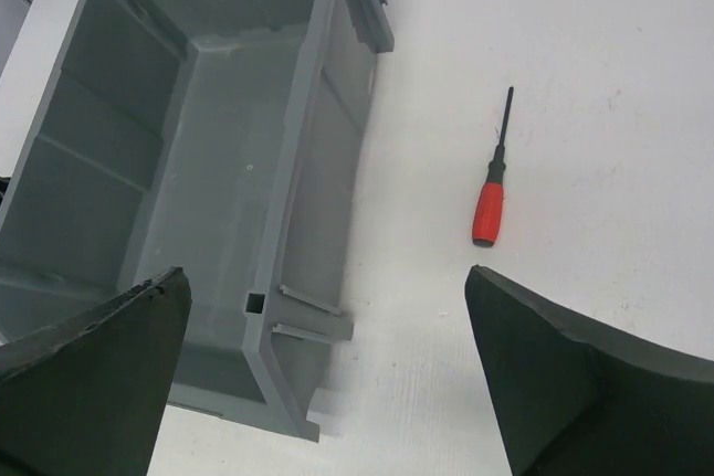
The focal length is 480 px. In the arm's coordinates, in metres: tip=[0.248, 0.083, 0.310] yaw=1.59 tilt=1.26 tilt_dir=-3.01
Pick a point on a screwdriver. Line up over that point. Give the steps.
Screwdriver: at (486, 222)
Going straight down, the gripper lands at: (450, 351)
Error right in the picture ≈ 0.043 m
Error up in the picture ≈ 0.105 m
Picture right, in the arm's axes = (cos(yaw), sin(yaw)) = (cos(1.59), sin(1.59)) = (-0.019, 1.000)
Picture up, in the arm's axes = (-sin(yaw), cos(yaw)) = (-1.000, -0.019)
Move = error right × picture right + error up × picture up = 0.043 × (-0.019, 1.000) + 0.105 × (-1.000, -0.019) = (-0.106, 0.041) m
Goal = tip + move = (0.248, 0.083) + (-0.106, 0.041) = (0.142, 0.124) m
Distance to move = √((-0.106)² + 0.041²) = 0.114 m
Lined up to begin with (within 0.02 m)? 0.114 ≥ 0.02, so no
